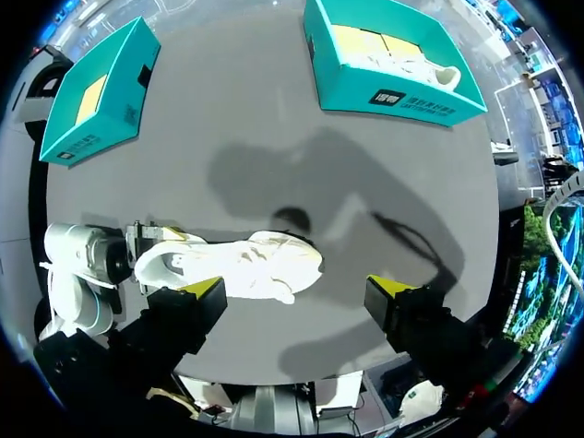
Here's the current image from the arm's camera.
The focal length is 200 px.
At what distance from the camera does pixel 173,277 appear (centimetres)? 28.1 cm
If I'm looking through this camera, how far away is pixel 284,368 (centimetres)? 35.3 cm
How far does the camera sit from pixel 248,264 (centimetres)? 25.2 cm
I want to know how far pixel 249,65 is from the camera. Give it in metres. 0.309 m
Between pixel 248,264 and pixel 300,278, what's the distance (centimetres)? 8.0 cm
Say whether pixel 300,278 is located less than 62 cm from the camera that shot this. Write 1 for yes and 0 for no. 1
